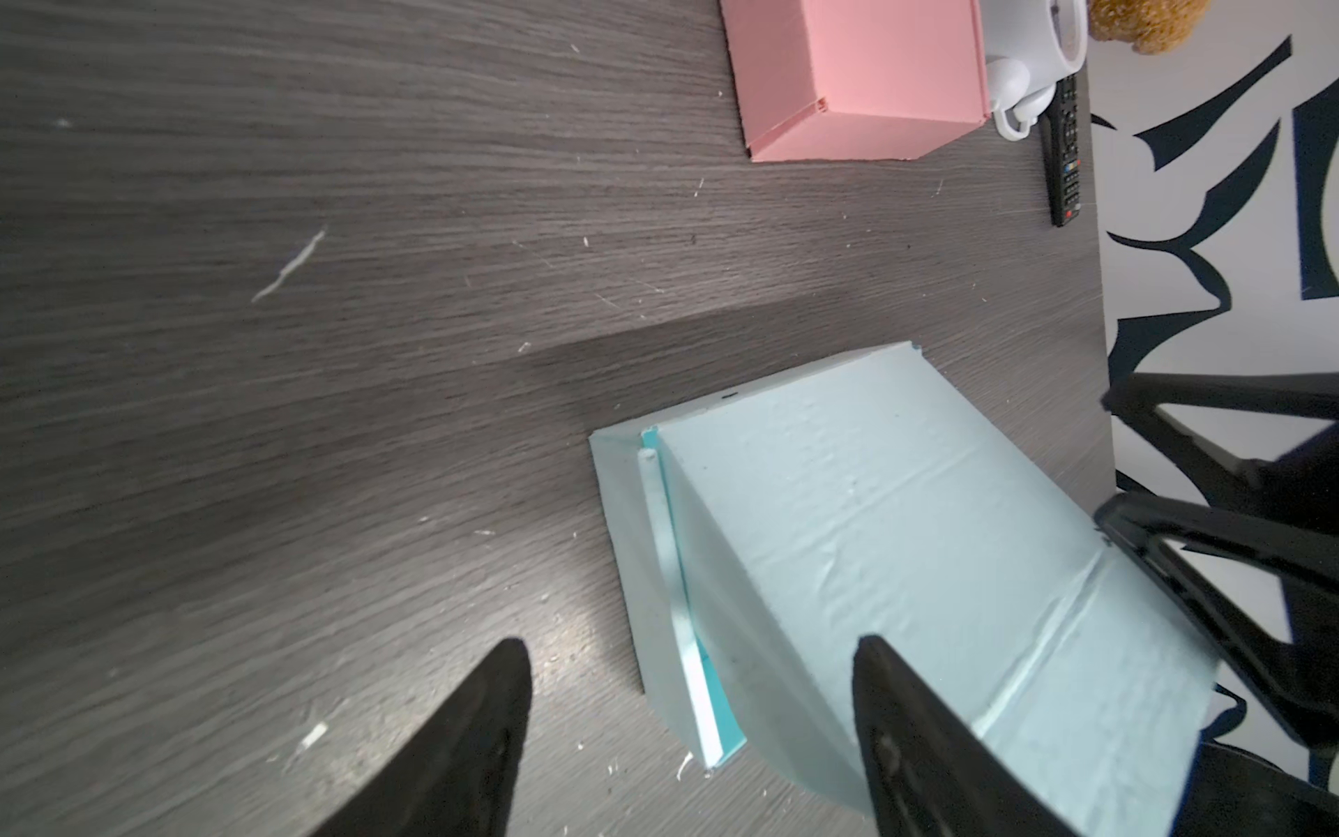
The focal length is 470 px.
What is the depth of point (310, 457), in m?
0.12
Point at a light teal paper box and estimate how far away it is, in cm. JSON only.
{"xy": [825, 507], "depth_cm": 13.5}
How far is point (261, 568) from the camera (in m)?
0.12
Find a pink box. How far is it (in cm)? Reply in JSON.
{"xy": [858, 77], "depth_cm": 19.1}
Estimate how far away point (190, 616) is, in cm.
11.1
